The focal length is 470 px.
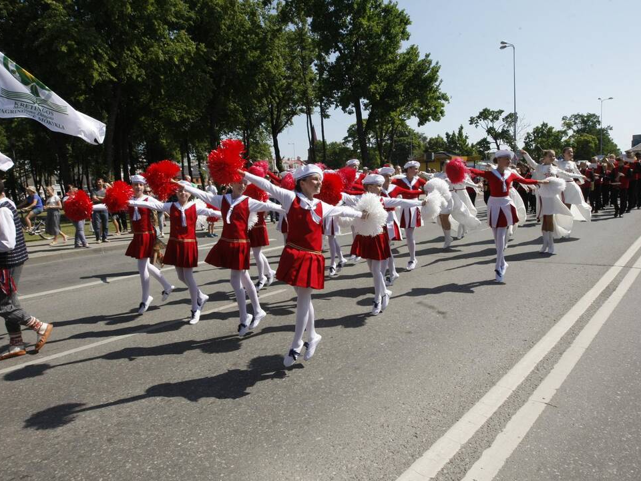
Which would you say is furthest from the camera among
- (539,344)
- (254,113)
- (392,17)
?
(254,113)

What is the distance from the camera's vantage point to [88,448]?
3250 millimetres

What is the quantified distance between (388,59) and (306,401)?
32943 millimetres

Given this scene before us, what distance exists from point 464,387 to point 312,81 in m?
40.5

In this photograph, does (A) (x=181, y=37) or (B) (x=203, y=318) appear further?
(A) (x=181, y=37)

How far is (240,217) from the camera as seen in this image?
5671 mm

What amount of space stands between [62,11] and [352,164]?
1579 centimetres

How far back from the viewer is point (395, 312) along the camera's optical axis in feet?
20.1

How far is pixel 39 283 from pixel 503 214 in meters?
8.98

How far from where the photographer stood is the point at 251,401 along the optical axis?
12.6ft

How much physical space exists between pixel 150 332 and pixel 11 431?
7.36 feet

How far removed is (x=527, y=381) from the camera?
3938 millimetres

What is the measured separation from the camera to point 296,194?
177 inches

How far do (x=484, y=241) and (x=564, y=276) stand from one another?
4233mm

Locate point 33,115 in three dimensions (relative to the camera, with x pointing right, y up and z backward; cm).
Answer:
(-391, 170, -648)

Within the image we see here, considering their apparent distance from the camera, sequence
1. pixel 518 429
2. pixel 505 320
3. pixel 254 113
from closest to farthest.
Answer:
pixel 518 429
pixel 505 320
pixel 254 113

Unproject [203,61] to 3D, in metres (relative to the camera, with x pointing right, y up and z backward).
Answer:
(-6.55, 10.04, -26.44)

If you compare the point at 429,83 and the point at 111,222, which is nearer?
the point at 111,222

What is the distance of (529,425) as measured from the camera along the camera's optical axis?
327 centimetres

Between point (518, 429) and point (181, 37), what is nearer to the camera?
point (518, 429)

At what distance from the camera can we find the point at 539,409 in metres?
3.47

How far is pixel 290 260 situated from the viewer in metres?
4.40

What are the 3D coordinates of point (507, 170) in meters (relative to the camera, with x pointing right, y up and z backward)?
(3.32, 1.24, -8.26)
